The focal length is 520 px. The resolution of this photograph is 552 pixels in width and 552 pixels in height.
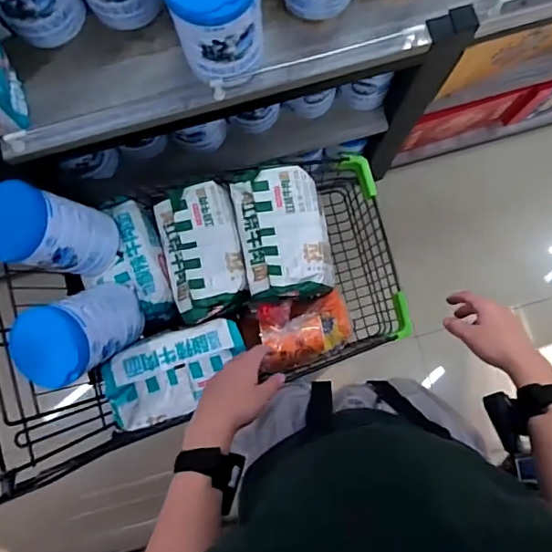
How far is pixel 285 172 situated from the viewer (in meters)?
0.911

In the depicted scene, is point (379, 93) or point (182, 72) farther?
point (379, 93)

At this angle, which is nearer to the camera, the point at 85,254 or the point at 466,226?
the point at 85,254

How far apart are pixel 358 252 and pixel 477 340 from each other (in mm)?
527

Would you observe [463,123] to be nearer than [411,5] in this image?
No

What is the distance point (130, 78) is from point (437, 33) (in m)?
0.510

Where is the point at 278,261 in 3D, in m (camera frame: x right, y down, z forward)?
(0.008, -0.024, 0.882)

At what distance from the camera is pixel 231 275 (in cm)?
91.2

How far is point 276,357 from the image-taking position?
0.952 meters

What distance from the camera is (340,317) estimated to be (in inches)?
40.07

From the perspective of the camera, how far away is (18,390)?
824 millimetres

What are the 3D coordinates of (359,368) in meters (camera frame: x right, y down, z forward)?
(0.267, 0.289, 1.602)

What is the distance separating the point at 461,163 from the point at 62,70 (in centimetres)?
126.7

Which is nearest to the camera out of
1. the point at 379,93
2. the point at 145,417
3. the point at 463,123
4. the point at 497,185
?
the point at 145,417

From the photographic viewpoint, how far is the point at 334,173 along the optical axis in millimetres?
1068

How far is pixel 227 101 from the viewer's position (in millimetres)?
856

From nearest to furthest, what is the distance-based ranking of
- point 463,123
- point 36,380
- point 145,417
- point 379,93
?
point 36,380
point 145,417
point 379,93
point 463,123

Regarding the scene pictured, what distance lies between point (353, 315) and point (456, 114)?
63.3cm

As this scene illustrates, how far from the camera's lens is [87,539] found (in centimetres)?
200.1

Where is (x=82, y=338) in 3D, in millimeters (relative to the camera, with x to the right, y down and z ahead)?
(-295, 98, 802)

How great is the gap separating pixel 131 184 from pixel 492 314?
79.4 cm

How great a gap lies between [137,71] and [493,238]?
135.4cm

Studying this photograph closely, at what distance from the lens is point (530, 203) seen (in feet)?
5.768
